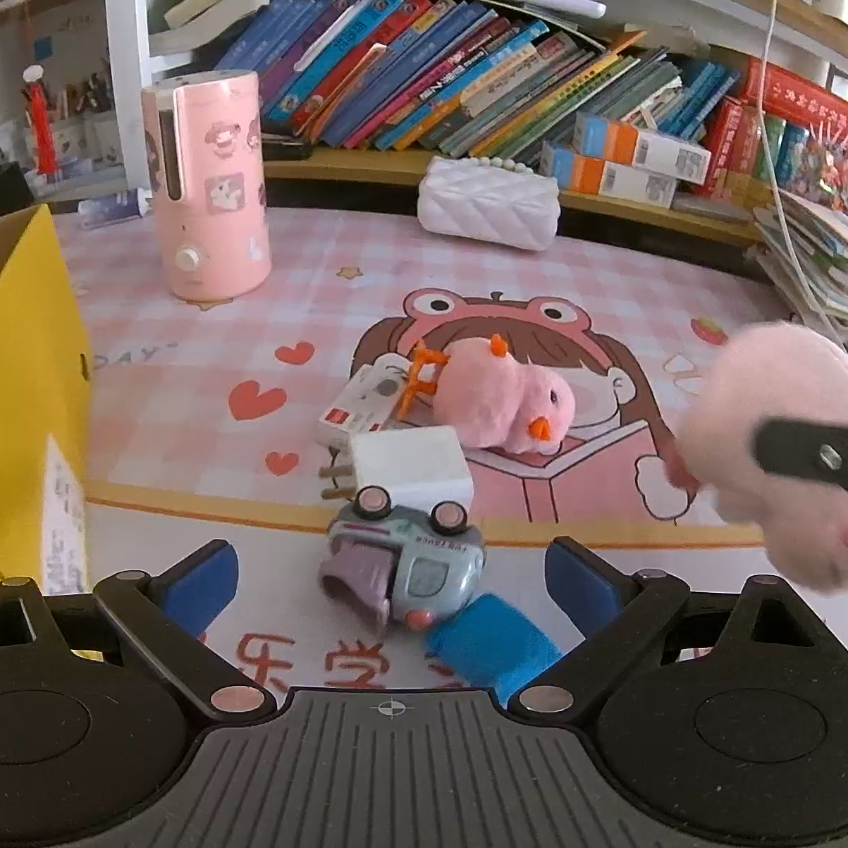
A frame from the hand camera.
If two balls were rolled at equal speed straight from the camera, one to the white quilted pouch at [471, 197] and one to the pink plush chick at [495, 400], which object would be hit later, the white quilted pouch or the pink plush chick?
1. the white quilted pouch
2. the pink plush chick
1

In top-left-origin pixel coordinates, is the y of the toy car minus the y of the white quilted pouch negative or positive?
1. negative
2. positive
2

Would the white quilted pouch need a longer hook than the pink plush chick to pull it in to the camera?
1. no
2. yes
2

